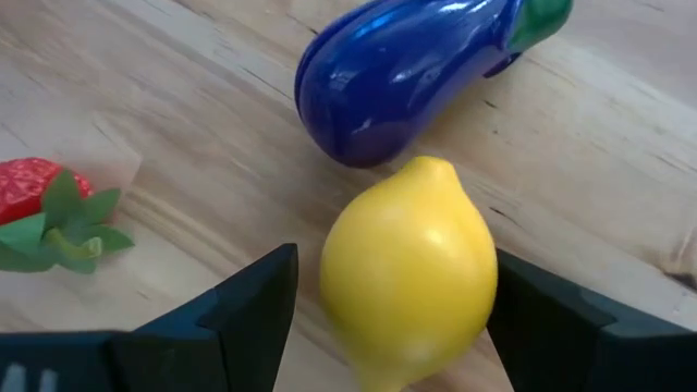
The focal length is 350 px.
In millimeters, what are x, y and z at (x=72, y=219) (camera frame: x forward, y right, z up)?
(103, -83, -6)

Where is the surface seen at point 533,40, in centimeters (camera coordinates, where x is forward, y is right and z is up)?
(8.9, 4.5, 4.0)

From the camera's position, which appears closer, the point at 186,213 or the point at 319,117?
the point at 319,117

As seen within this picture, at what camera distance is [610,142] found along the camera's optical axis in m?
0.105

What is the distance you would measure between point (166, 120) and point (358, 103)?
7.1 cm

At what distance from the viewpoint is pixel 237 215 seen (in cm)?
11.7

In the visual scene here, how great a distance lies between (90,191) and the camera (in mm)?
119

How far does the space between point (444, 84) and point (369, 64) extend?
0.019 m

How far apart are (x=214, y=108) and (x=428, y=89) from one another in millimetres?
70

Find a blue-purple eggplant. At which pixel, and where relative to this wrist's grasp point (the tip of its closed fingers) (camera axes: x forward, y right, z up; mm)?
(408, 71), offset (-27, 2, 48)

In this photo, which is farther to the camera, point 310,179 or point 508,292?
point 310,179

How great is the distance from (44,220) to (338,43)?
92 mm

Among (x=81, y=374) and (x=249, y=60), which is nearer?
(x=81, y=374)

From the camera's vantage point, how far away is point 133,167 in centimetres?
11.9

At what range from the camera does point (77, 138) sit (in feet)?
0.392

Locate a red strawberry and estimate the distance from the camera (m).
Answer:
(36, 194), 0.098 m

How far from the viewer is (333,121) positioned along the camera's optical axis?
0.087 m

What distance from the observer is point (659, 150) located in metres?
0.104

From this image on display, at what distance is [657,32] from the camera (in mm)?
101

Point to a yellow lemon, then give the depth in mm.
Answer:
(408, 271), 77 mm
